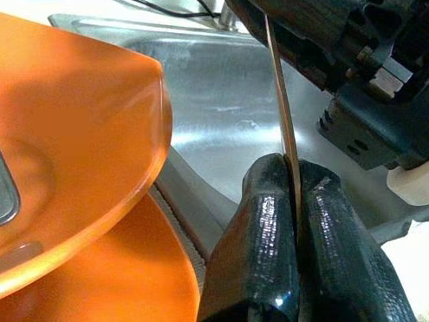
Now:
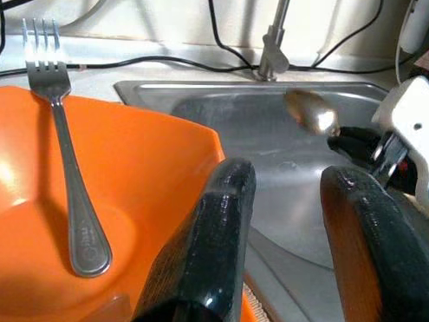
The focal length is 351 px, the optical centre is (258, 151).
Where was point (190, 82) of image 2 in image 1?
[141, 23]
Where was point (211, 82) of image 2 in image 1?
[166, 25]
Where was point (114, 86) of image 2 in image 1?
[49, 18]
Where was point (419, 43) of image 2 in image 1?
hidden
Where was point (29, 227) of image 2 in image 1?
out of view
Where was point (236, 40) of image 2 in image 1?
out of view
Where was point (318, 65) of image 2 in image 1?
hidden
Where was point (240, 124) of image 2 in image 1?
[197, 75]
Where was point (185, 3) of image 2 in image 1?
out of view
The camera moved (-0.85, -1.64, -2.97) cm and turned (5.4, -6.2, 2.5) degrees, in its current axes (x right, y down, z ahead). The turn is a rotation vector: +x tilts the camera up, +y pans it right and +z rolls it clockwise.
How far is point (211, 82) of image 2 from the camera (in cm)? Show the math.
Same point in image 1: (166, 25)
Lens distortion: small
Without the rotation = (166, 25) rotated by (-5.4, 6.2, -2.5) degrees = (203, 67)
Parallax in y = 67 − 82 = -15 px
Pixels from centre = 67 − 151 = -84 px
Depth = (focal length × move down − pixels from centre × move ahead) / parallax = (351 × (-1.64) − (-84) × (-2.97)) / (-15) = (-575.64 − 249.48) / (-15) = -825.12 / (-15) = 55.0 cm
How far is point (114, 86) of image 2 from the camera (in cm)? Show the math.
Same point in image 1: (49, 18)
Lens distortion: small
Without the rotation = (49, 18) rotated by (-5.4, 6.2, -2.5) degrees = (98, 68)
Parallax in y = 68 − 86 = -18 px
Pixels from centre = 68 − 151 = -83 px
Depth = (focal length × move down − pixels from centre × move ahead) / parallax = (351 × (-1.64) − (-83) × (-2.97)) / (-18) = (-575.64 − 246.51) / (-18) = -822.15 / (-18) = 45.7 cm
